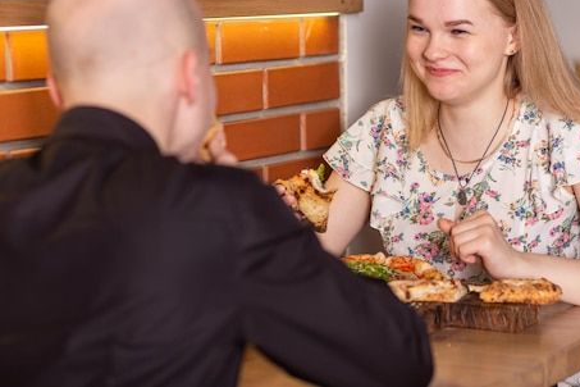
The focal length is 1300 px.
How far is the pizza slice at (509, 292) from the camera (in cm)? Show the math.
Opposite edges: (469, 290), (561, 292)
Physical size ≈ 14.7 cm
Size in the image = √((561 - 469)² + (292 - 290)²) = 92 px
Distance = focal length × physical size / size in the image = 1300 × 14.7 / 92 = 207.7 cm
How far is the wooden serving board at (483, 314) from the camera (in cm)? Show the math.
Opposite edges: (417, 312), (539, 311)
Physical size ≈ 18.8 cm
Size in the image = √((539 - 417)² + (312 - 311)²) = 122 px
Distance = focal length × physical size / size in the image = 1300 × 18.8 / 122 = 200.3 cm
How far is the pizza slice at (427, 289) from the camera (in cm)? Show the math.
Opposite edges: (392, 290), (467, 290)
Physical size ≈ 12.0 cm
Size in the image = 467 - 392 = 75 px
Distance = focal length × physical size / size in the image = 1300 × 12.0 / 75 = 208.0 cm
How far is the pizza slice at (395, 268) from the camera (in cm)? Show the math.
Opposite edges: (344, 262), (447, 277)
Physical size ≈ 18.2 cm
Size in the image = √((447 - 344)² + (277 - 262)²) = 104 px
Distance = focal length × physical size / size in the image = 1300 × 18.2 / 104 = 227.5 cm
